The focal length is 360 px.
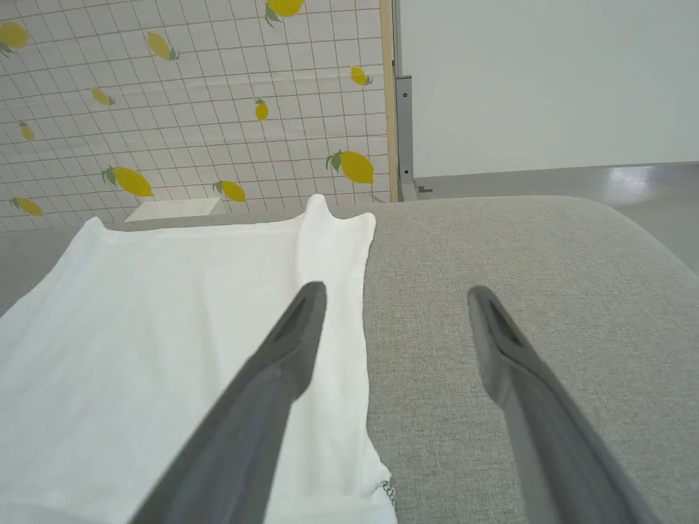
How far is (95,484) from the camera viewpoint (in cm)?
21.4

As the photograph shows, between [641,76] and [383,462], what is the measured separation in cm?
121.0

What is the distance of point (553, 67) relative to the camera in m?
0.90

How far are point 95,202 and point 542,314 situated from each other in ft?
3.85

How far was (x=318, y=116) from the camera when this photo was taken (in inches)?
33.54

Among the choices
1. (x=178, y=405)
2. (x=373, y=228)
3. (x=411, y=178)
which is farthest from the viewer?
(x=411, y=178)

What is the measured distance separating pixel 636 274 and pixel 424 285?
0.20m

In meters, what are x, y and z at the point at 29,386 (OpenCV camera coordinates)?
(-0.231, 0.090, 0.271)

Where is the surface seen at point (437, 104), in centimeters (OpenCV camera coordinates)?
(24.6, -43.9, 97.9)

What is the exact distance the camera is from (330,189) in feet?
3.17

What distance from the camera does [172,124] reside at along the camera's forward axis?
35.04 inches

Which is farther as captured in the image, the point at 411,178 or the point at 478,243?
the point at 411,178

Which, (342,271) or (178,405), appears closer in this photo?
(178,405)

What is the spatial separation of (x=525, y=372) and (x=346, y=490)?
0.523 ft

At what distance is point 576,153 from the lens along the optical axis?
103.3 centimetres

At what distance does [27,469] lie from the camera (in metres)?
0.22

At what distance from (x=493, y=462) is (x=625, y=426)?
0.09 metres

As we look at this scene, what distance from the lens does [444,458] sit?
198mm

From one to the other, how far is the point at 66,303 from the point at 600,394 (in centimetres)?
43.9

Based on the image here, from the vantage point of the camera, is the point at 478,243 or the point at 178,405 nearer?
the point at 178,405

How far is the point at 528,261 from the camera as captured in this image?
32.7cm

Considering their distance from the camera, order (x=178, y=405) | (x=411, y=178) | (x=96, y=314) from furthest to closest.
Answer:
1. (x=411, y=178)
2. (x=96, y=314)
3. (x=178, y=405)

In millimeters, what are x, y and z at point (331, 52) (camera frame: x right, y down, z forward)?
(-37, -446, 765)
